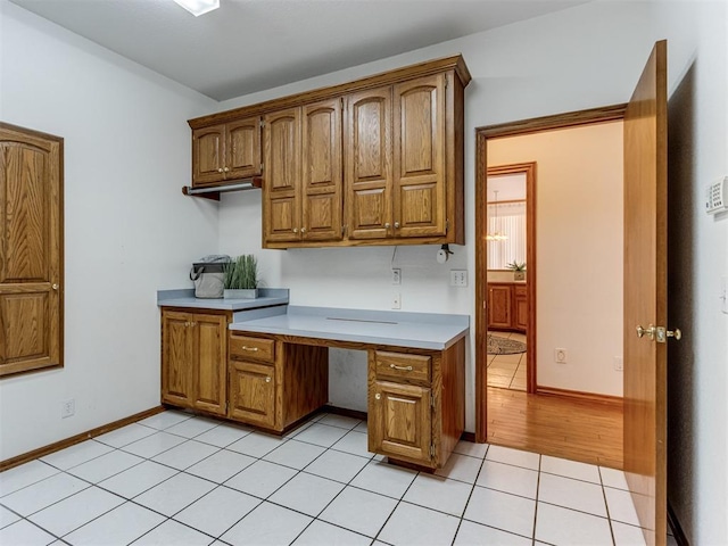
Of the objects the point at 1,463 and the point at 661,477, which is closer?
the point at 661,477

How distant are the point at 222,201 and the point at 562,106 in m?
2.90

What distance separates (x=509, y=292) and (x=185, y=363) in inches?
224

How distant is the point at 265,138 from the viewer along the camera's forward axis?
300 centimetres

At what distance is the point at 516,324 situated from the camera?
686 centimetres

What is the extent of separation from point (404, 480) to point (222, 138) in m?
2.92

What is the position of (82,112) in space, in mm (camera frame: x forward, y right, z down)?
(2641, -1930, -1103)

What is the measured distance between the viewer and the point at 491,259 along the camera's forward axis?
8086 millimetres

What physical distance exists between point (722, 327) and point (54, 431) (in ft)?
11.5

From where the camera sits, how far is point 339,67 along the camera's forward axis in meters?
3.05

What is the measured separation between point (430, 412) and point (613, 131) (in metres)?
2.86

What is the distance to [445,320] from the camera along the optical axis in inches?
106

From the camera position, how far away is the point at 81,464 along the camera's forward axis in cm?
232

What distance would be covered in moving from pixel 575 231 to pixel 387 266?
1803 millimetres

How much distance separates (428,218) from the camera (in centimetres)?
242

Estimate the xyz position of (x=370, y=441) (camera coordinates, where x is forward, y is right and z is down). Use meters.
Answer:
(2.29, 0.04, 1.00)

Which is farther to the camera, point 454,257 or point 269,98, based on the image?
point 269,98

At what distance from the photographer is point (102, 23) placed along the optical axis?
2.47m

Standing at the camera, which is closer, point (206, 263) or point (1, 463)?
point (1, 463)

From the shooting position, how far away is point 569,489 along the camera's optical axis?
2055 mm

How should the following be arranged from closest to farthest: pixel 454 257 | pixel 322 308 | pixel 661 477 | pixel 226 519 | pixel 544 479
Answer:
pixel 661 477
pixel 226 519
pixel 544 479
pixel 454 257
pixel 322 308

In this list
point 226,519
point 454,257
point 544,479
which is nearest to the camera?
point 226,519

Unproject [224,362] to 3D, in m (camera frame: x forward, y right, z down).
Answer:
(2.84, -1.03, 0.66)
